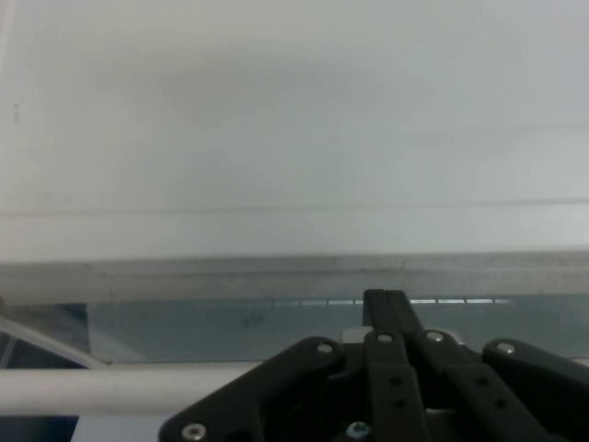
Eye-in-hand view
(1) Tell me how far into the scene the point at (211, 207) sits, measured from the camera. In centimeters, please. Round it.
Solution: 23
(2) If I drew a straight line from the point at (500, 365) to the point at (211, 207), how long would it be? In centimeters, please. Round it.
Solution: 13
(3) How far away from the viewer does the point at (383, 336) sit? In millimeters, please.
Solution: 137
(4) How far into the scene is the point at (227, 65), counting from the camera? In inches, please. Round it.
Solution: 10
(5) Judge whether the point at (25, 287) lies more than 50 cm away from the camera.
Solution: nope
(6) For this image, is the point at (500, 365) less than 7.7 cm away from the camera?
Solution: nope
